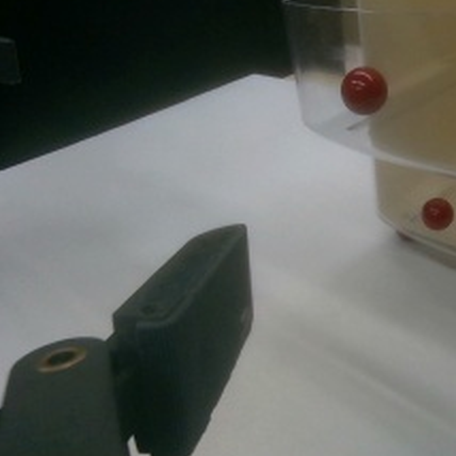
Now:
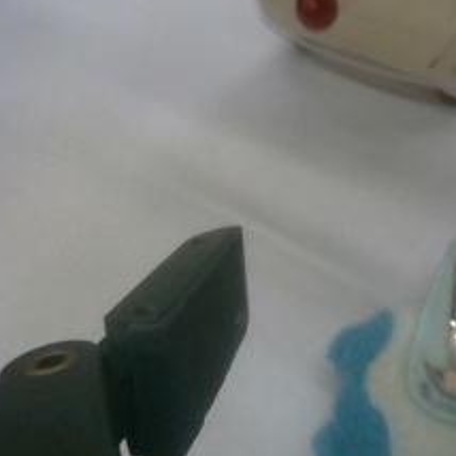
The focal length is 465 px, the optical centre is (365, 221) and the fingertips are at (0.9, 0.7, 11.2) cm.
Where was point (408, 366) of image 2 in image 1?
out of view
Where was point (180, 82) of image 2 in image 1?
[303, 256]
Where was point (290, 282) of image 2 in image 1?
[401, 431]
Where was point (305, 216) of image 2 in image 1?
[412, 374]
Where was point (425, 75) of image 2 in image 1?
out of view
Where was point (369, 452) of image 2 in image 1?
out of view
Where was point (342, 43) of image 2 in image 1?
[447, 239]
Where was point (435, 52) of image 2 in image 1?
out of view
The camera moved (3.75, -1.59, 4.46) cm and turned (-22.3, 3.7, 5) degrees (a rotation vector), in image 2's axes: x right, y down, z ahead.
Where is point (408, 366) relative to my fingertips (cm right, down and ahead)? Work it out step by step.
Same point in image 1: out of view, so can't triangulate
Estimated depth ≈ 16.3 cm
Right of the camera = (x − centre x) × depth / focal length = (408 − 365) × 16.3 / 465 = 1.5 cm
Down from the camera = (y − centre y) × depth / focal length = (366 − 221) × 16.3 / 465 = 5.1 cm
Offset = (right, down, depth) − fingertips = (1.5, 5.1, 16.3) − (0.9, 0.7, 11.2) = (0.6, 4.4, 5.1) cm
If I closed now, would that point be between the fingertips? no
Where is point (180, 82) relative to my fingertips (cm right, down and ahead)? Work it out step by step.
Same point in image 1: (303, 256)
Lens distortion: small
Without the rotation = (303, 256) rotated by (22.3, -3.7, -5) degrees = (263, 77)
Disparity in x = 263 − 180 = 83 px
Pixels from centre = 263 − 365 = -102 px
Depth = (focal length × move right − pixels from centre × move ahead) / disparity = (465 × 3.75 − (-102) × 4.46) / 83 = (1743.75 − (-454.92)) / 83 = 2198.67 / 83 = 26.5 cm
Right of the camera ≈ -10.7 cm
Down from the camera ≈ -8.0 cm
Offset = (right, down, depth) − fingertips = (-10.7, -8.0, 26.5) − (0.9, 0.7, 11.2) = (-11.6, -8.7, 15.3) cm
If I closed now, would that point be between the fingertips? no
